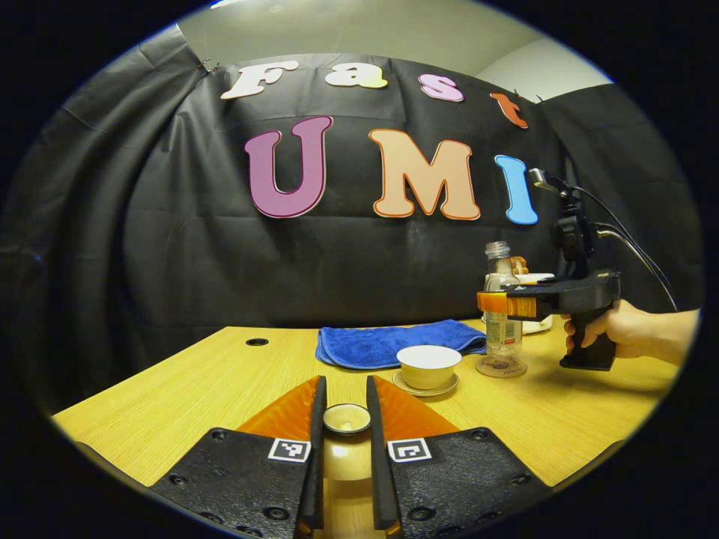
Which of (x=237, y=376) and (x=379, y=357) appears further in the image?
(x=379, y=357)

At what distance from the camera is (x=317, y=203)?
60.9cm

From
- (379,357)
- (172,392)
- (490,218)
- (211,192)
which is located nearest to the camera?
(172,392)

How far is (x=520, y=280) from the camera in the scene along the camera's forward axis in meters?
0.47

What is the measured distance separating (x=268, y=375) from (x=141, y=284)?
1.726ft

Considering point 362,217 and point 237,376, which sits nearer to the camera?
point 237,376

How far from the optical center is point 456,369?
1.111 feet

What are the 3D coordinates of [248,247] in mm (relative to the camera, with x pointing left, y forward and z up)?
(302, 602, 70)

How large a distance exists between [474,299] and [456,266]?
13.2cm

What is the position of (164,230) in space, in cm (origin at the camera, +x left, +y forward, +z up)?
(55.8, 51.3, 13.4)

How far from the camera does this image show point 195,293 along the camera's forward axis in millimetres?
568

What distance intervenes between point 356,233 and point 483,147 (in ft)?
1.91

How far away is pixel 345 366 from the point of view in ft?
1.16

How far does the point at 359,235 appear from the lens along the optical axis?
0.62m

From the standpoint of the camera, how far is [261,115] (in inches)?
22.84

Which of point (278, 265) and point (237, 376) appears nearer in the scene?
point (237, 376)

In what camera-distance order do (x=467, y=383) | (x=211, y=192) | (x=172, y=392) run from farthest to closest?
(x=211, y=192) → (x=467, y=383) → (x=172, y=392)

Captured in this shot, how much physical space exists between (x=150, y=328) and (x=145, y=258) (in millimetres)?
233

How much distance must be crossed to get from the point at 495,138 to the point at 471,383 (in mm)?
903

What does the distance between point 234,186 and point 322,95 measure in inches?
18.22

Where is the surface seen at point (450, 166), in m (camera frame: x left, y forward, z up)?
(-0.281, 0.632, 0.355)

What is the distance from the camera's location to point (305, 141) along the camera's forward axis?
1.666 feet

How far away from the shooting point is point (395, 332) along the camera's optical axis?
1.555ft
